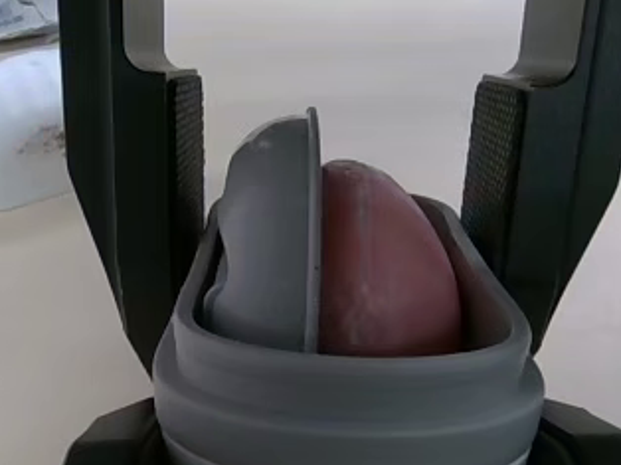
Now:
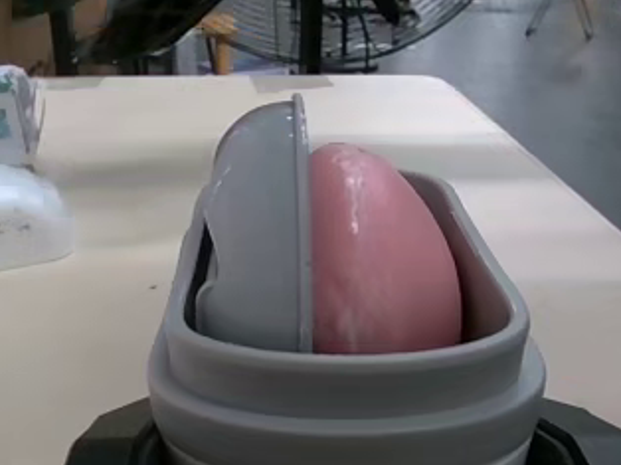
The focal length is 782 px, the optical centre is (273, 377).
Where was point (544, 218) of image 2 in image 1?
out of view
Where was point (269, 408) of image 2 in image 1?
moved
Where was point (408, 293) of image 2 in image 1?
moved
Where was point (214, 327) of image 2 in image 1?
on the gripper
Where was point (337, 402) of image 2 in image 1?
moved
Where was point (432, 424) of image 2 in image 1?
moved
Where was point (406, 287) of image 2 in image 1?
moved
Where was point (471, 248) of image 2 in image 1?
on the gripper
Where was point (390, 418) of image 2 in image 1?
moved
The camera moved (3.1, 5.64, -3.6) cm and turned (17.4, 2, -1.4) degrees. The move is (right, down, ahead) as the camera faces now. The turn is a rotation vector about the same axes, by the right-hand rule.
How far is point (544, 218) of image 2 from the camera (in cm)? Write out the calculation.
Same point in image 1: out of view, so can't triangulate
Depth ~ 32.6 cm
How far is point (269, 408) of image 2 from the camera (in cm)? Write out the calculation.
Same point in image 1: it moved, so can't triangulate
Depth ~ 7.1 cm
